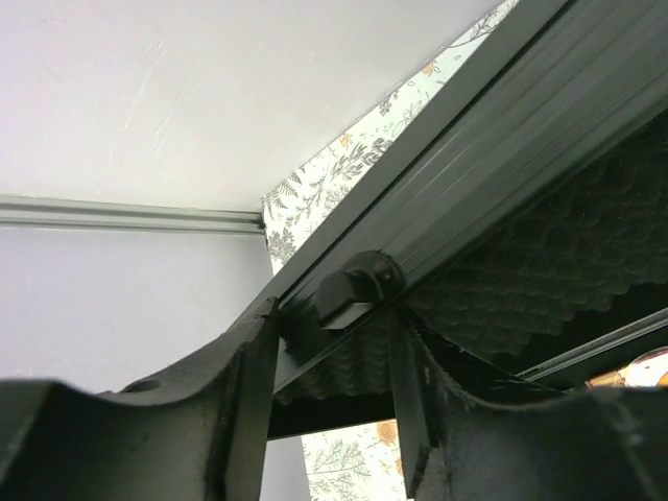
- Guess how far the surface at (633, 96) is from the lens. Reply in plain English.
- Somewhere near 64 millimeters.
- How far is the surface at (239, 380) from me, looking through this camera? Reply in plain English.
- The camera is 74 millimeters from the surface at (239, 380).
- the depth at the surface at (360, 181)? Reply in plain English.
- Somewhere near 108 millimeters.
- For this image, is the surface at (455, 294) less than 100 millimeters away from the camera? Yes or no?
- no
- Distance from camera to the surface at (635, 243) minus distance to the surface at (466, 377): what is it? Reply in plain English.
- Around 103 millimeters deeper.
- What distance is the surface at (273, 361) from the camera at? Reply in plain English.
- That's 109 millimeters.
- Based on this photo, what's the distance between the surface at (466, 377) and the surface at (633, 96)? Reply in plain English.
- Best guess: 54 millimeters.
